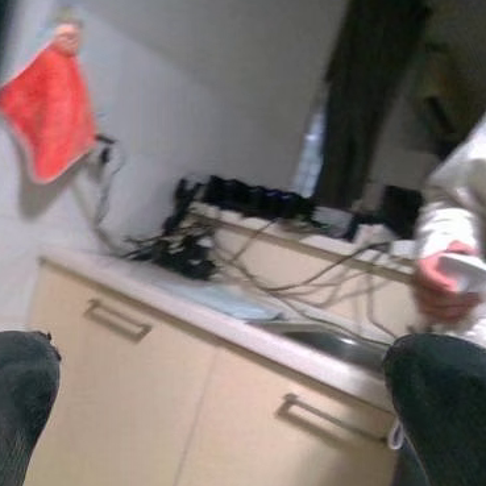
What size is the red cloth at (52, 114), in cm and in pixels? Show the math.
Physical size ≈ 20.7 cm
Endpoints: (28, 66), (75, 160)
Size in pixels = √((75 − 28)² + (160 − 66)²) = 105 px
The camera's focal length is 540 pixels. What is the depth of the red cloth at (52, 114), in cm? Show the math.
Distance = focal length × physical size ÷ size in pixels = 540 × 20.7 ÷ 105 = 106.5 cm
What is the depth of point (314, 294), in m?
1.327
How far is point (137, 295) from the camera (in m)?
1.106
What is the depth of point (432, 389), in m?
0.083
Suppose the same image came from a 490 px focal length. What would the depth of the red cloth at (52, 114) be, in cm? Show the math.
Distance = focal length × physical size ÷ size in pixels = 490 × 20.7 ÷ 105 = 96.6 cm
